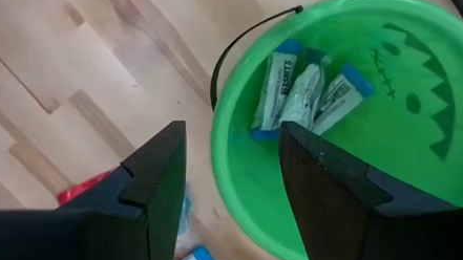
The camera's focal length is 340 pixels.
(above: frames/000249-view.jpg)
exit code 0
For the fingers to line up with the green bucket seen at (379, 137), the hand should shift 128 millimeters right.
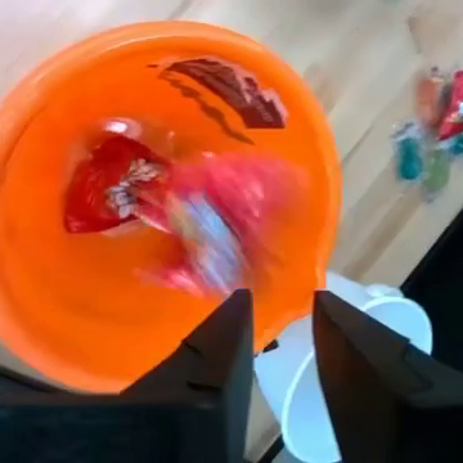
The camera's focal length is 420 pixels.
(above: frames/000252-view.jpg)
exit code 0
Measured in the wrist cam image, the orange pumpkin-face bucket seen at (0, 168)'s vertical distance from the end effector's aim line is 29 millimeters up.
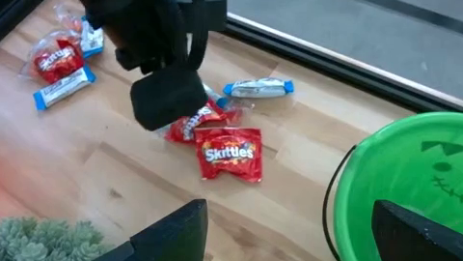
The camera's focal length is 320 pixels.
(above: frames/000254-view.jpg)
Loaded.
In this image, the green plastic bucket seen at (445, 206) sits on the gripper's right.
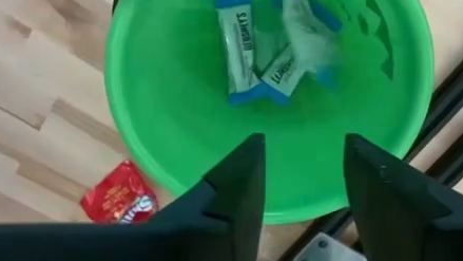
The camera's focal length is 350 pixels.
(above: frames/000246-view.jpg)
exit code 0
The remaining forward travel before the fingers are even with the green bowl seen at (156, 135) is 81 millimeters.
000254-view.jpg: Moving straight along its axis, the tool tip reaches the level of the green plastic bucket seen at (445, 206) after 192 millimeters.
